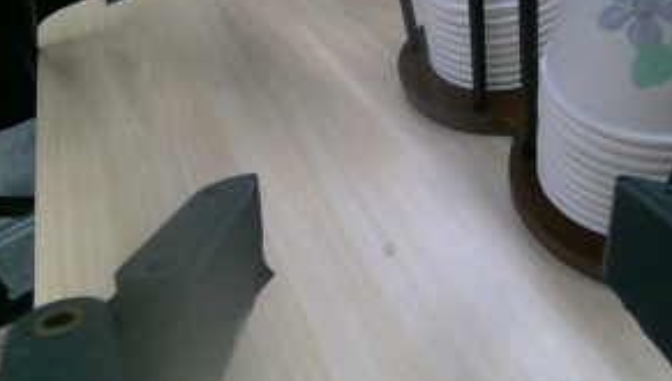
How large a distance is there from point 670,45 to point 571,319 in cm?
9.9

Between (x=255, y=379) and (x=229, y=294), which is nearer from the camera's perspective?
(x=229, y=294)

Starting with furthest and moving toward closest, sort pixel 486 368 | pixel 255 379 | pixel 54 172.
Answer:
1. pixel 54 172
2. pixel 255 379
3. pixel 486 368

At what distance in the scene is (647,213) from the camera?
79mm

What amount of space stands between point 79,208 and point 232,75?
119mm

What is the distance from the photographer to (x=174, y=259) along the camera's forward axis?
7.2 centimetres

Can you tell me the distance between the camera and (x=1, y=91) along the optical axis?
3.870 ft

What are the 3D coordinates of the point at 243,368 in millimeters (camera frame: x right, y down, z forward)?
(-34, 67, 197)

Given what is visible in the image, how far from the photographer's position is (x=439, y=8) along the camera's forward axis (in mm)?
220

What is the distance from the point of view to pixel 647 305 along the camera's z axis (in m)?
0.082

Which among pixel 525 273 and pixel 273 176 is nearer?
pixel 525 273

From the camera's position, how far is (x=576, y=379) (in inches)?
6.24

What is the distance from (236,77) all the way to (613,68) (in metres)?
0.246

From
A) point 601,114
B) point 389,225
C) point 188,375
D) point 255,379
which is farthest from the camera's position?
point 389,225

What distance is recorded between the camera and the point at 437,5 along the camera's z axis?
0.724 ft

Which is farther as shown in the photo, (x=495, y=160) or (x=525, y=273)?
(x=495, y=160)

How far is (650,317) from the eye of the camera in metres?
0.081

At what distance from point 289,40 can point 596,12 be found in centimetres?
24.4

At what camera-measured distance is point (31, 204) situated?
1.322 metres

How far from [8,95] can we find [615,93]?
4.441 ft

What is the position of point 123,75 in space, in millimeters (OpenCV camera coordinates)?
(-148, -82, 368)

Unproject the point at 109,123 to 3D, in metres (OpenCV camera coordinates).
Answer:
(-0.141, -0.043, 0.331)

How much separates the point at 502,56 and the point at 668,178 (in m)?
0.106
